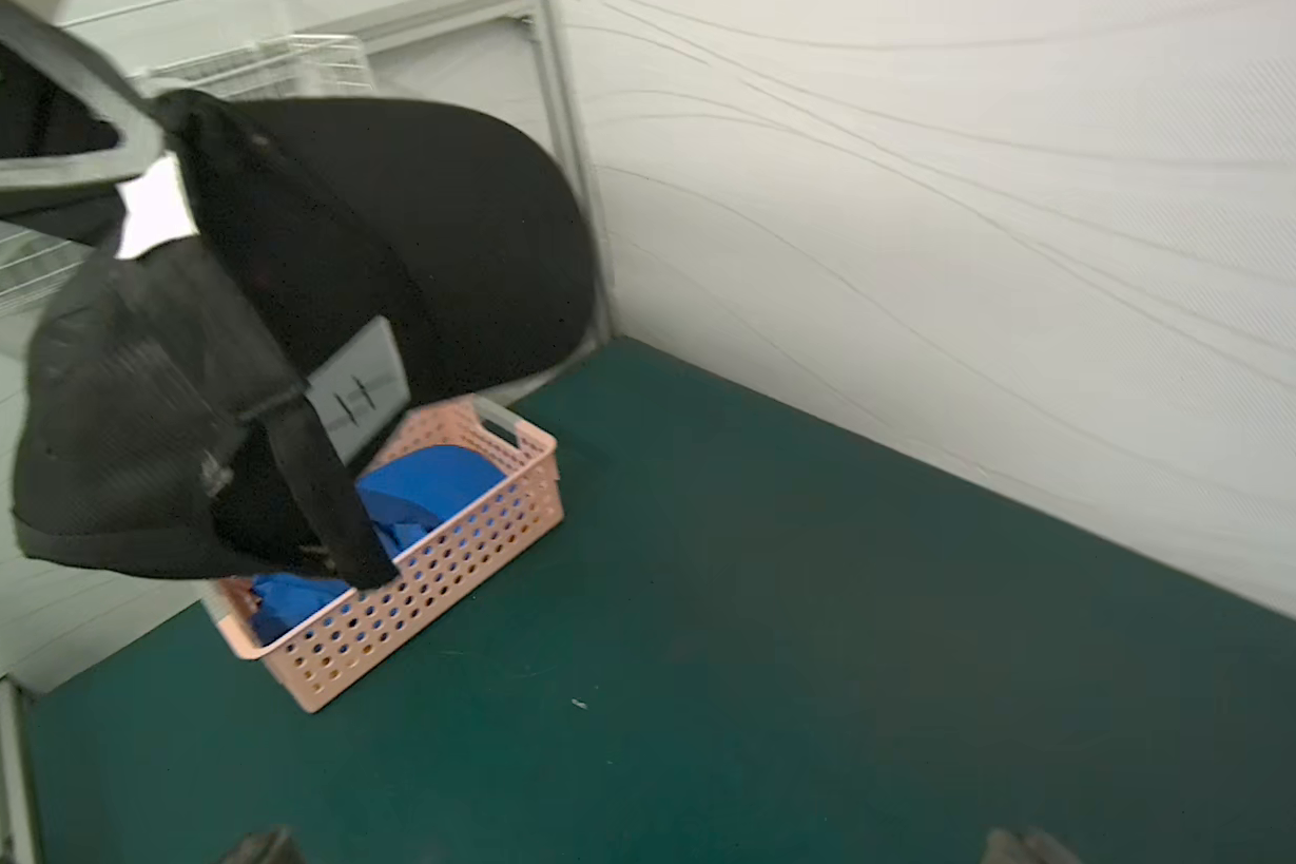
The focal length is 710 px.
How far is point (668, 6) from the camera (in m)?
0.678
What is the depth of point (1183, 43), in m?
0.421
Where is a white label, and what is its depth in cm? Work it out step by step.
Location: (364, 383)
Endpoints: (335, 354), (391, 423)
Span in pixels = √((391 - 335)² + (423 - 354)²) = 89 px
True span ≈ 2.9 cm
Depth = focal length · true span / span in pixels = 710 · 2.9 / 89 = 23.1 cm
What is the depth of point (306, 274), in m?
0.235
